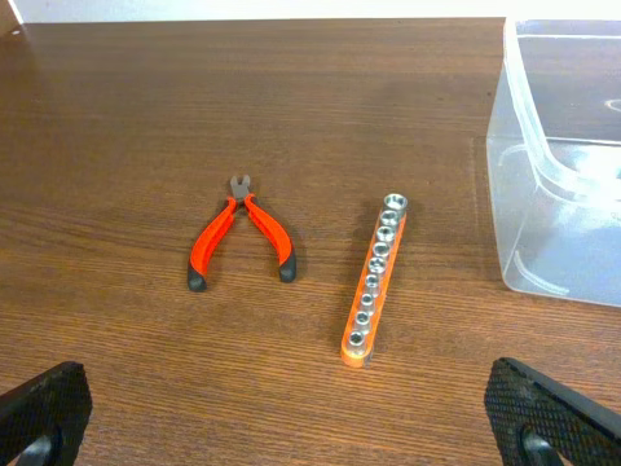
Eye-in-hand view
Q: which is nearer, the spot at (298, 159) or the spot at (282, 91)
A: the spot at (298, 159)
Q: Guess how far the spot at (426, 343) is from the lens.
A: 9.5 in
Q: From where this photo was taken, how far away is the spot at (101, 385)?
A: 9.1 in
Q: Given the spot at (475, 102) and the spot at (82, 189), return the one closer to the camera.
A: the spot at (82, 189)
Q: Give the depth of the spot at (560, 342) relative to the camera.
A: 9.4 in
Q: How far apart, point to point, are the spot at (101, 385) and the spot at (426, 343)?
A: 7.3 in
